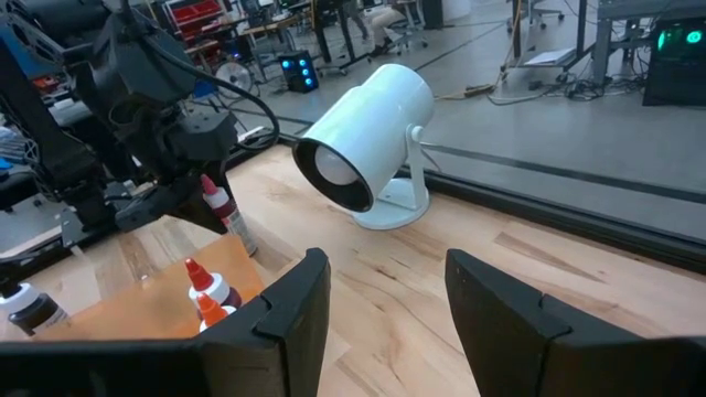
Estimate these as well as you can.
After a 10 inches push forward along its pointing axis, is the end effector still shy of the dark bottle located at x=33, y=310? no
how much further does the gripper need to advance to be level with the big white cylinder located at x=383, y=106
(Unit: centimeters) 29.4 centimeters
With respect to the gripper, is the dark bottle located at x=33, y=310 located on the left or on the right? left
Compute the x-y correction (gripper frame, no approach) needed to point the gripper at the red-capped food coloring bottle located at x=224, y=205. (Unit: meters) left: 0.165 meters and down: 0.099 meters
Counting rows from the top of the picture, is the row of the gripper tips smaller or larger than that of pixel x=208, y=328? smaller
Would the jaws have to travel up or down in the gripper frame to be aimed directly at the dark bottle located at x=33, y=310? down
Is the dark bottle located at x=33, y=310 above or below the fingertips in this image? below
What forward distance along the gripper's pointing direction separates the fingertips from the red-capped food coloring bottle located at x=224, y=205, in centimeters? 29.8 centimeters
